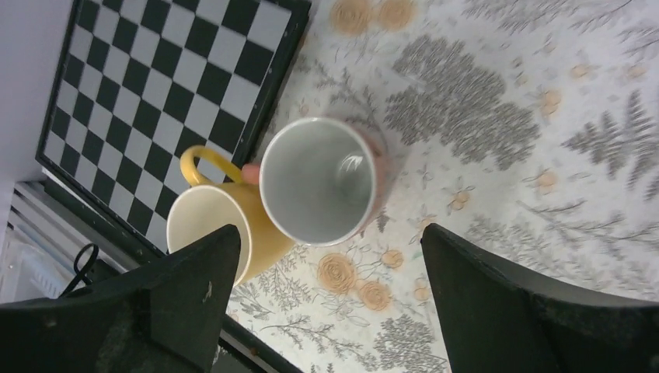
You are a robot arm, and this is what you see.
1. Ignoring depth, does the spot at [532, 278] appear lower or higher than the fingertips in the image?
Lower.
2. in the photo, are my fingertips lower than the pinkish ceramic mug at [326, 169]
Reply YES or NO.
YES.
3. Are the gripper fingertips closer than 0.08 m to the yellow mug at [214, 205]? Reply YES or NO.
NO.
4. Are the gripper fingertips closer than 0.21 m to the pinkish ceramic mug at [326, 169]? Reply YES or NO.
YES.
